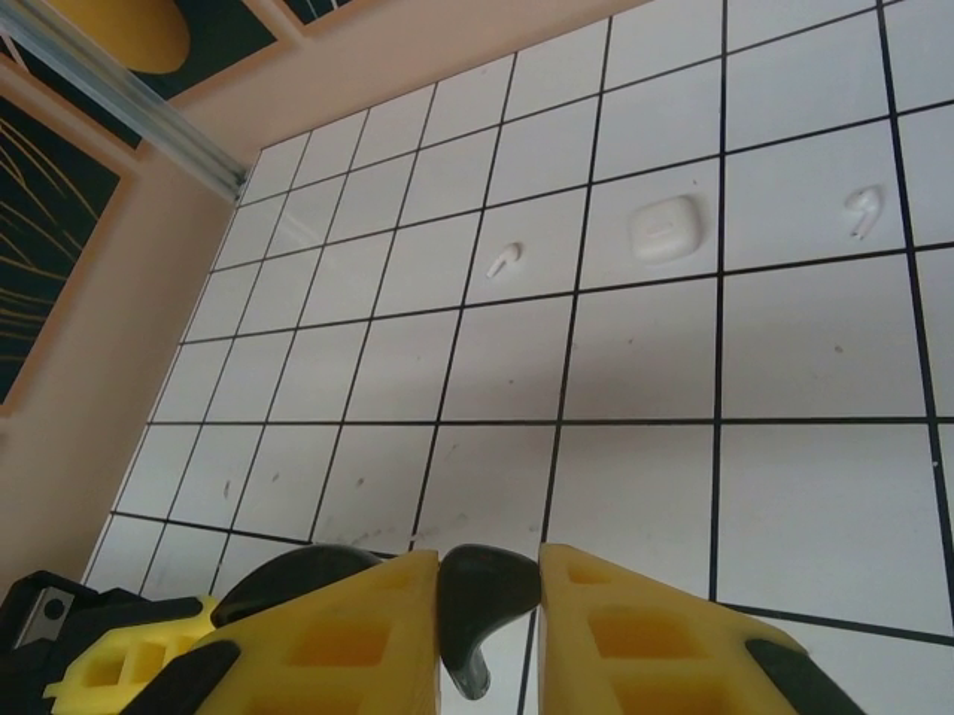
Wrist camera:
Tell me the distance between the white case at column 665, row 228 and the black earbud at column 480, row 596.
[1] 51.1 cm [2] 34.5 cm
[2]

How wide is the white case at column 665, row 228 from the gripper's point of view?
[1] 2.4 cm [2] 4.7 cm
[2]

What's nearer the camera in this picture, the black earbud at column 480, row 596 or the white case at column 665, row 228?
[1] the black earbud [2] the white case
[1]

